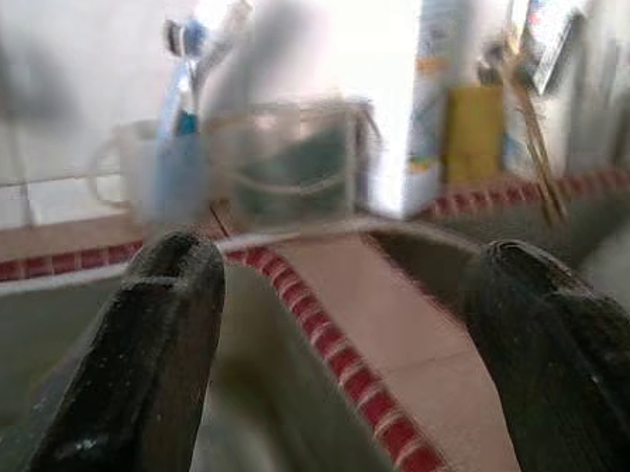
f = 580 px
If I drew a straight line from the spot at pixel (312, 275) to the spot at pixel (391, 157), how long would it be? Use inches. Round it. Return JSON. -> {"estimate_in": 5}
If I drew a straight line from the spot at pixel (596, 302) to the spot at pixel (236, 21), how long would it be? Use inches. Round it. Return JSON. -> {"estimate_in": 14}
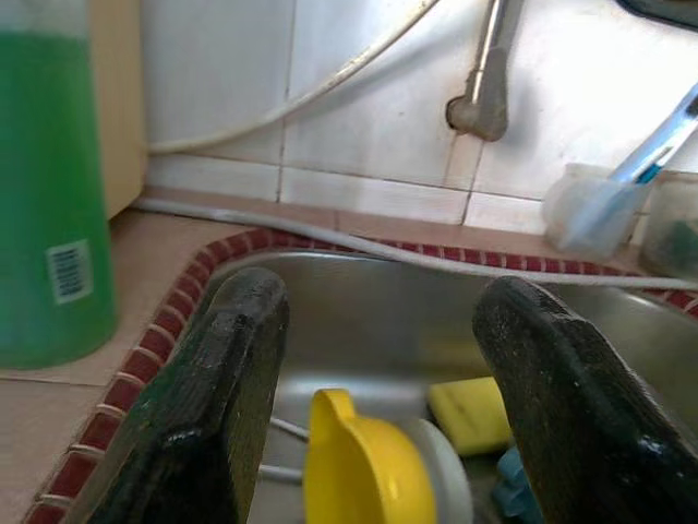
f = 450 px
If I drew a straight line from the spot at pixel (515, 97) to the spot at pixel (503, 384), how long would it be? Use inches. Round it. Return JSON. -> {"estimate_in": 15}
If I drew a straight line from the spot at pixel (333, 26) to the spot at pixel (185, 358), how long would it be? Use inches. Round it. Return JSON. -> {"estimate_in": 15}
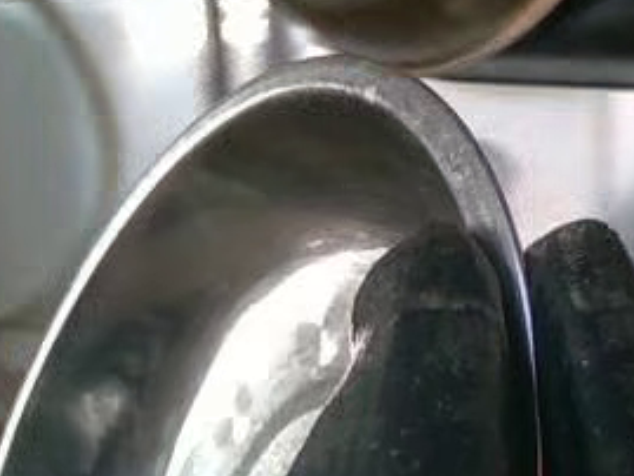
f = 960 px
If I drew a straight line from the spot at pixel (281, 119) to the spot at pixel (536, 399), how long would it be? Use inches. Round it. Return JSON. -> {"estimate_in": 3}
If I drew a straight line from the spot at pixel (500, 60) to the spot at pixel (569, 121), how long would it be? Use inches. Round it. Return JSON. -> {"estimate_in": 2}
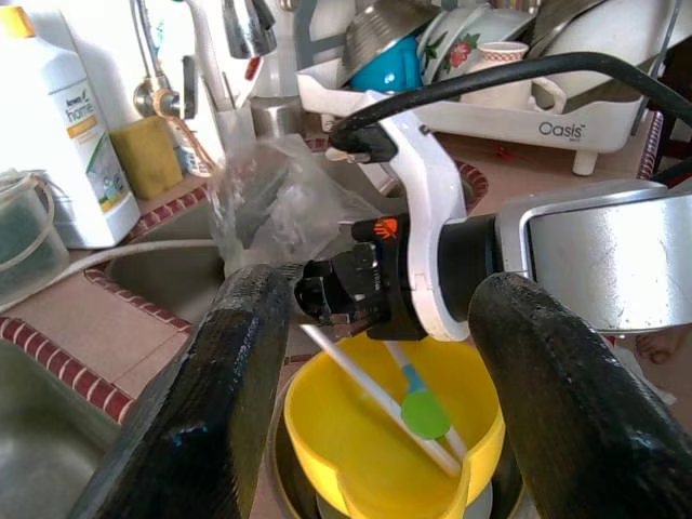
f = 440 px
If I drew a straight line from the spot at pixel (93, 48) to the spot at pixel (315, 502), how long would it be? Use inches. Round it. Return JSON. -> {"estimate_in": 21}
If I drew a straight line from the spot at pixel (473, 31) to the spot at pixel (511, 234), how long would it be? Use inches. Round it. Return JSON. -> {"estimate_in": 21}
